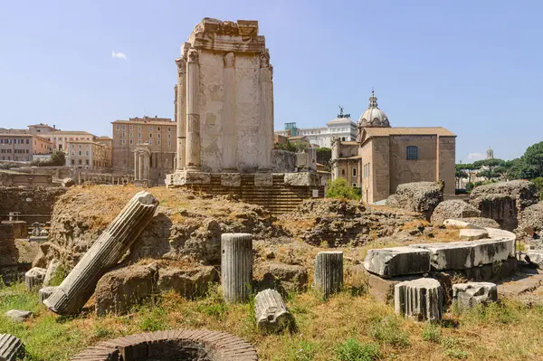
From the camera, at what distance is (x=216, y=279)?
6.04m

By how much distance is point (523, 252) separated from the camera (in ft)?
27.6

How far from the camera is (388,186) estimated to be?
43.2 meters

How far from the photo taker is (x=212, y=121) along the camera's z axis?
1060 centimetres

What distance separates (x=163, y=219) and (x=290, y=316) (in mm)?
2857

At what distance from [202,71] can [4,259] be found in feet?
33.8

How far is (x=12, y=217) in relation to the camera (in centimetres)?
2531

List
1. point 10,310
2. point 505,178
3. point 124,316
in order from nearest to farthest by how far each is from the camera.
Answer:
point 124,316 < point 10,310 < point 505,178

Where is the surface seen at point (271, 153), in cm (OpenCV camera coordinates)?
(-1, -77, 1101)

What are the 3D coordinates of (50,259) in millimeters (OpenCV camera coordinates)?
(-4887, 1739, 8602)

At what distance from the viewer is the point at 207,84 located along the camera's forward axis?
1057 cm

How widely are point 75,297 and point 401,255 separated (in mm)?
4695

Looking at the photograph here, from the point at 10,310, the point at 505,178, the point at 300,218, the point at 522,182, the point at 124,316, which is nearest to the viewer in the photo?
the point at 124,316

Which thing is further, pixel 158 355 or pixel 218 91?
pixel 218 91

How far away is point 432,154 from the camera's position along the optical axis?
44.6 meters

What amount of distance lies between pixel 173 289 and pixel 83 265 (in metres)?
1.41

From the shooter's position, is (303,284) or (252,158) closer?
(303,284)

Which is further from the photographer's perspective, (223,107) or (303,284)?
(223,107)

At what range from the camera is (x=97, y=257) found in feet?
18.8

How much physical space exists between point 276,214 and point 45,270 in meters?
5.31

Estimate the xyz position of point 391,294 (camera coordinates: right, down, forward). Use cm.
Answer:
(167, 159, 543)

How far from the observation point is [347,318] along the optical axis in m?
4.91

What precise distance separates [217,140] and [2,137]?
283 feet
